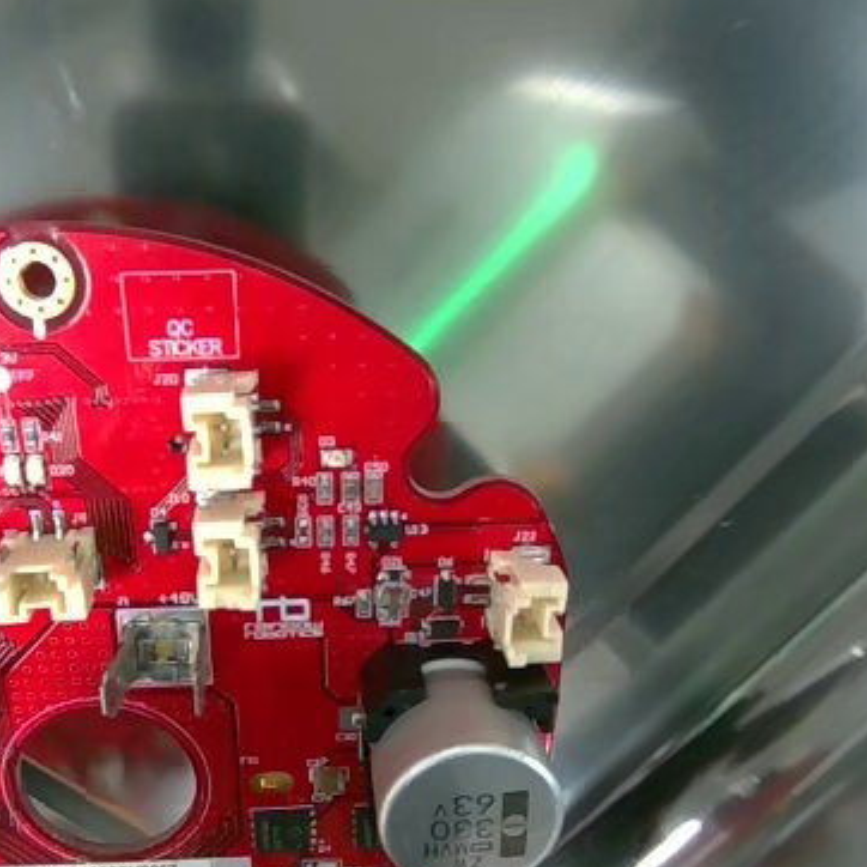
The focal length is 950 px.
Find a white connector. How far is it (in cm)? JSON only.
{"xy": [528, 609], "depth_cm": 9.6}
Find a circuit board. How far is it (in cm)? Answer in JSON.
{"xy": [125, 587], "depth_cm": 9.4}
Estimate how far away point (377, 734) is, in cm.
9.6
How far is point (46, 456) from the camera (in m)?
0.09
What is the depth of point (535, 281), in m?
0.10
